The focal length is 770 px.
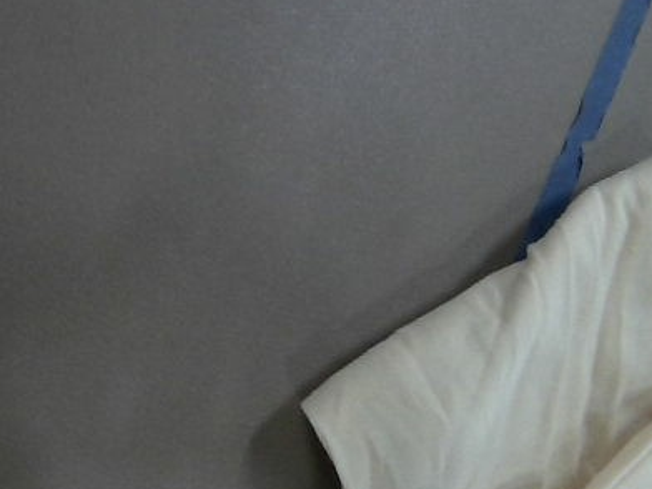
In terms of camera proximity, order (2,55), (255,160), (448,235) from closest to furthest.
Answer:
(2,55) < (255,160) < (448,235)

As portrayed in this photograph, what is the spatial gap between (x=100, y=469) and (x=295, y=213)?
0.227 feet

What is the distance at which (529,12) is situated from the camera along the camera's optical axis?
21.2cm

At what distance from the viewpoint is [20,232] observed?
5.78 inches

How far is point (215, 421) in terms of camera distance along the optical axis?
0.542 feet

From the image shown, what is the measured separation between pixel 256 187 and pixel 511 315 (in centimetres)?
7.1

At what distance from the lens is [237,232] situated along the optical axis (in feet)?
0.555

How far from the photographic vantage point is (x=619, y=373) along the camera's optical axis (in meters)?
0.218

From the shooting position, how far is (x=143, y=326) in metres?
0.158

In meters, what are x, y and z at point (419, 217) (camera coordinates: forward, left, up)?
(0.193, -0.023, 0.007)

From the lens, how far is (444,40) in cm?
19.8

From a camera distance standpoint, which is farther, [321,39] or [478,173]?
[478,173]

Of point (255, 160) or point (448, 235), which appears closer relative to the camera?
point (255, 160)

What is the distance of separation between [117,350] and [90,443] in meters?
0.019

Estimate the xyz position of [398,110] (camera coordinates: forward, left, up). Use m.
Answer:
(0.191, -0.017, 0.033)

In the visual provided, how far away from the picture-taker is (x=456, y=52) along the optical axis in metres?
0.200

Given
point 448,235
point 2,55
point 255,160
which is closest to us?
point 2,55

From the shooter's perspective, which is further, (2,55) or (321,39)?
(321,39)

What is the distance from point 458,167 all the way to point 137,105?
0.083 m

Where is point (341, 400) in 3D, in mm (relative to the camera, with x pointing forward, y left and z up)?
(170, -3, -34)

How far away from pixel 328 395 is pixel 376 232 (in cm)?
4.1

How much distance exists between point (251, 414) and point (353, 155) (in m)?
0.065

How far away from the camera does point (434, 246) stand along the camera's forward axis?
0.195m
